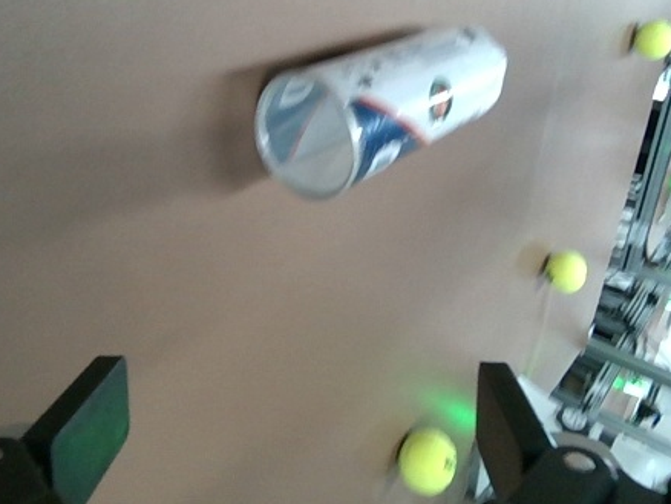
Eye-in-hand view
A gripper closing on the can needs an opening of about 70 mm.
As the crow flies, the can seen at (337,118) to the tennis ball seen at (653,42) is 970 mm.
